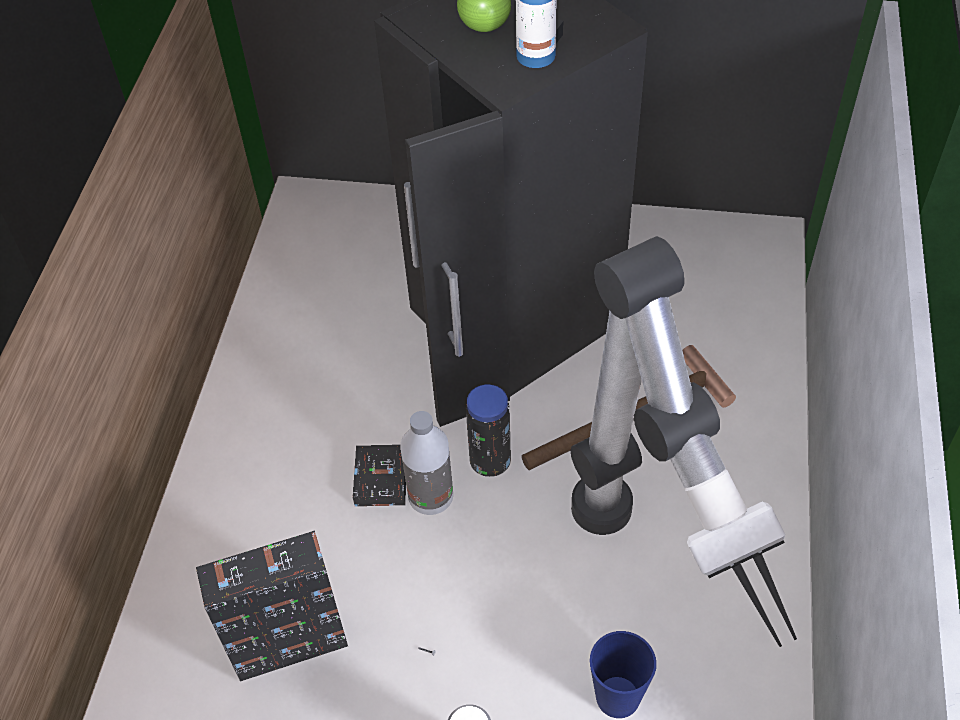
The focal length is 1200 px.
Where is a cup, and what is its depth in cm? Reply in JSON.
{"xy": [621, 672], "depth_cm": 153.6}
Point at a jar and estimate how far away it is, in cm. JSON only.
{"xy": [488, 430], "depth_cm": 164.2}
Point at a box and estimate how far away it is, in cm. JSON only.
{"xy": [379, 476], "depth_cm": 171.8}
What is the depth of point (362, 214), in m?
2.079
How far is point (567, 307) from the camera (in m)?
1.768
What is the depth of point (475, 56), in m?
1.449
